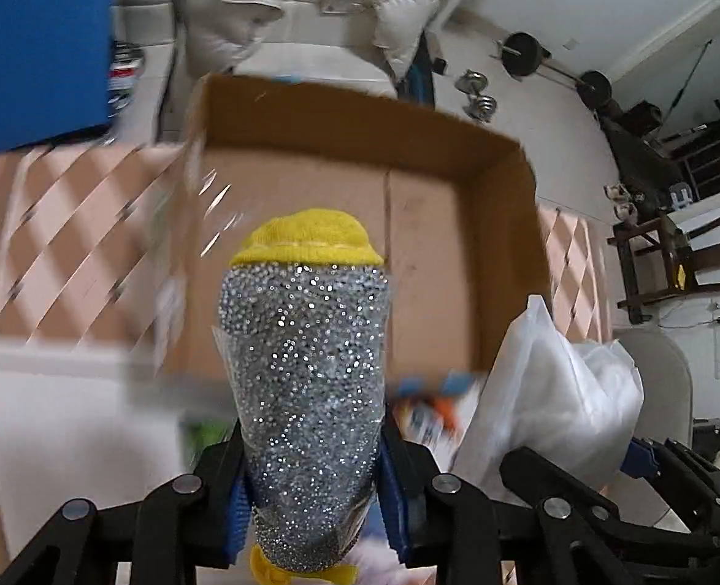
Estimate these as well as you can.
Nearer to camera: the open cardboard box at (507, 192), or the point at (260, 336)? Answer in a sentence.
The point at (260, 336) is closest.
How far do you reckon the point at (394, 488) is from the open cardboard box at (507, 192)? Tell me briefly.
Straight line: 376 mm.
How far away does the point at (180, 310) sit from the point where this was shot? Answer in a sentence.
Its depth is about 244 mm.
Which is closer to the camera if you compare the point at (394, 488) and the point at (70, 344)? Answer in a sentence.
The point at (394, 488) sits closer.
